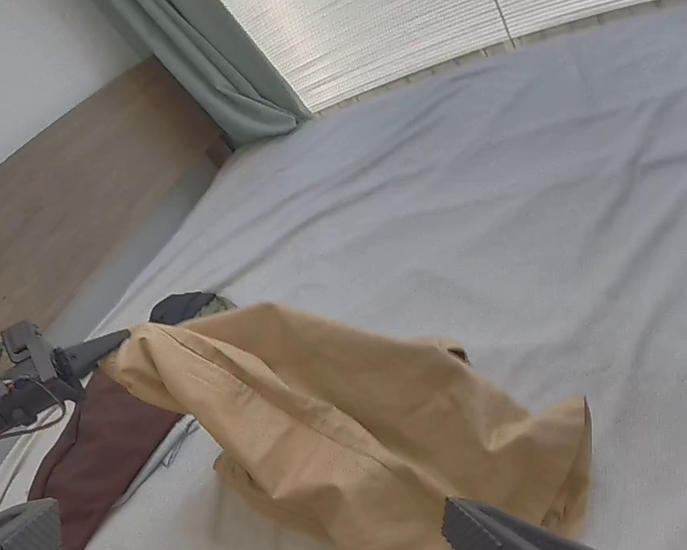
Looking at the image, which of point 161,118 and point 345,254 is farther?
point 161,118

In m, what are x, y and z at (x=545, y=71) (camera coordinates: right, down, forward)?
(0.453, -0.436, 0.841)

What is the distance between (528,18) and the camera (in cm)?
107.5

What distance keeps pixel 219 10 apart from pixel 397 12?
1.768 ft

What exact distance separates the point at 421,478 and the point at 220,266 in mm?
659

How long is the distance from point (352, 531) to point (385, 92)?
1282 millimetres

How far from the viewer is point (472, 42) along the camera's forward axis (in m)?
1.16

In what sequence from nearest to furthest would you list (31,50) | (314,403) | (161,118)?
1. (314,403)
2. (31,50)
3. (161,118)

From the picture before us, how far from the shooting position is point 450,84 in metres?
1.03

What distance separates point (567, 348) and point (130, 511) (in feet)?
1.84

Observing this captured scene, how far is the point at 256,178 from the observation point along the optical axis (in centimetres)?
116.1

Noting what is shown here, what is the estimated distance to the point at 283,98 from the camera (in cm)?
133.9

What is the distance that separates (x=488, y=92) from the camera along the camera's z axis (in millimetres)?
886

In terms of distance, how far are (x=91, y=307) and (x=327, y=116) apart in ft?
3.06

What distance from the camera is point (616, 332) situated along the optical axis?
0.37m

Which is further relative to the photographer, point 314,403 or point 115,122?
point 115,122

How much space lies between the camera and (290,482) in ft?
1.06

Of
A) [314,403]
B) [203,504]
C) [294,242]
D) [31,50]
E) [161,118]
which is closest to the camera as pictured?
[314,403]

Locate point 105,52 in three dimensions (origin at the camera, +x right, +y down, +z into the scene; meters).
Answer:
(-0.769, -0.775, 1.163)

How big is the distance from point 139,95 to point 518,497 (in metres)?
1.43

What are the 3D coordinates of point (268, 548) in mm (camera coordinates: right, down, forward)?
(-64, 272, 360)

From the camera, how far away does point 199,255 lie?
3.114 ft

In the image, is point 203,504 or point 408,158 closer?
point 203,504
